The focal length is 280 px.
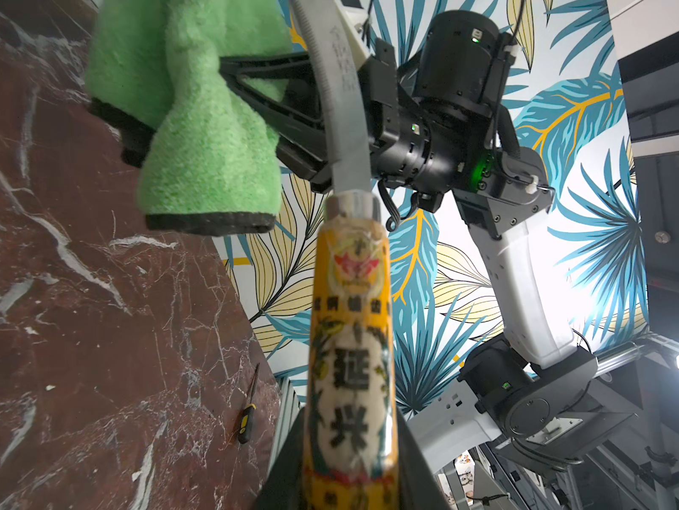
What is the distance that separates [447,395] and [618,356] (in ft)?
2.248

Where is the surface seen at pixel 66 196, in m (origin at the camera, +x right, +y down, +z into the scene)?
(-0.261, -0.052, 0.281)

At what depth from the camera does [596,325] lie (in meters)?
0.725

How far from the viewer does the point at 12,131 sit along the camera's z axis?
0.252 metres

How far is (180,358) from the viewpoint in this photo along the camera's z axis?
35.7cm

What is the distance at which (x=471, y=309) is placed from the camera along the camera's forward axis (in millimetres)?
696

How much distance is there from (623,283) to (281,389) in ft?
2.912

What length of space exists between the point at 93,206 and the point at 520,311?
46.1cm

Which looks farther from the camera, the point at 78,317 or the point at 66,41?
the point at 66,41

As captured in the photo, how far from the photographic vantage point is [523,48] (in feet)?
1.939

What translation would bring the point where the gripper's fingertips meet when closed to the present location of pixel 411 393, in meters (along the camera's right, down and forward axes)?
(0.183, 0.285, 0.638)

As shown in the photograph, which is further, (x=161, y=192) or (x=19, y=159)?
(x=19, y=159)

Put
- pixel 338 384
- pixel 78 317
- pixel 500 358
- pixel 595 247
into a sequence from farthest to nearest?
1. pixel 595 247
2. pixel 500 358
3. pixel 78 317
4. pixel 338 384

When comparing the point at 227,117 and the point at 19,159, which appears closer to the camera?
the point at 227,117

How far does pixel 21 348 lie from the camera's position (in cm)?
20.4

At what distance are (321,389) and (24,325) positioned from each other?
26.7 centimetres

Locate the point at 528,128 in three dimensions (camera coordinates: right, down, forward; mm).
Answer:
(420, -261, 618)

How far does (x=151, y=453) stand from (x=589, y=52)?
3.204 feet

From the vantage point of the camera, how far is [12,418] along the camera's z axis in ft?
0.611

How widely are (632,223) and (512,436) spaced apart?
67.9cm

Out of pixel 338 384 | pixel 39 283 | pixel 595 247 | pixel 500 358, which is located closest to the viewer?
pixel 338 384

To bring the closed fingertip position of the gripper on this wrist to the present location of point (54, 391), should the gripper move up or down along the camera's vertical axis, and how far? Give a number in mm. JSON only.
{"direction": "down", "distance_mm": 42}

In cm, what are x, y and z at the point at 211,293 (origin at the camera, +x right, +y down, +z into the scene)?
(-21.5, 6.2, 48.9)

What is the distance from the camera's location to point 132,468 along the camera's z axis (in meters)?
0.249

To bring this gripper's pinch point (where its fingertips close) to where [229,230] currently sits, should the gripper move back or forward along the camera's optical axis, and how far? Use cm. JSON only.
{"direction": "forward", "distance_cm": 8.2}

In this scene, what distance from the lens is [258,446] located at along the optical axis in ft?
1.517

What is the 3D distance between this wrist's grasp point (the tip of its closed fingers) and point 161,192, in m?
0.144
